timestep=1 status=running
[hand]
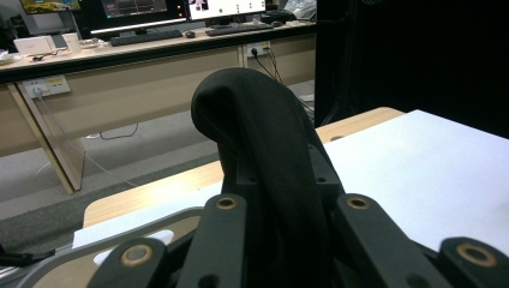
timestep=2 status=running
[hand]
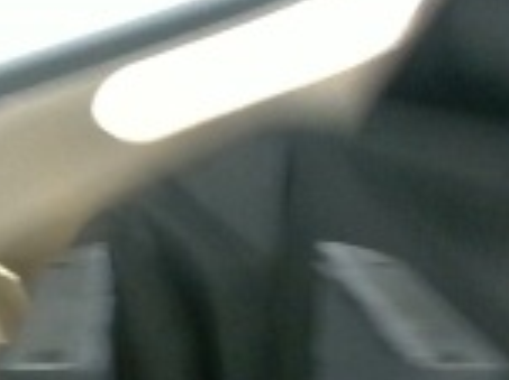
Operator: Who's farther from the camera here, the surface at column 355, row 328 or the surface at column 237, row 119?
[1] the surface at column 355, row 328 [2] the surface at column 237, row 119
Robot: [2]
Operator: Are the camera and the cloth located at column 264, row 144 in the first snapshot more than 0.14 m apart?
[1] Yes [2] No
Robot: [2]
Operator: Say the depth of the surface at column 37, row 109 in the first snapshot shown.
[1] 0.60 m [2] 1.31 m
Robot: [2]
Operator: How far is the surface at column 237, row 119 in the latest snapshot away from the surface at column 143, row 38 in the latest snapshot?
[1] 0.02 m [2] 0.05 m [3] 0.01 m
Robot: [2]
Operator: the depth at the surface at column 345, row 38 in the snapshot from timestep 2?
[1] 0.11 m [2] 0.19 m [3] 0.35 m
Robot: [2]
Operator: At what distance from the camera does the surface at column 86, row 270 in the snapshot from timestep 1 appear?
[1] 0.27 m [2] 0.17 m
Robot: [1]
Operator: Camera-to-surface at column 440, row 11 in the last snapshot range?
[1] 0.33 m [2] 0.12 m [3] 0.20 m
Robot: [3]
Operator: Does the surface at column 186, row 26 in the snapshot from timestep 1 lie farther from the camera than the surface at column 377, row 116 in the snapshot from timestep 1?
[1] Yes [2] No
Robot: [1]
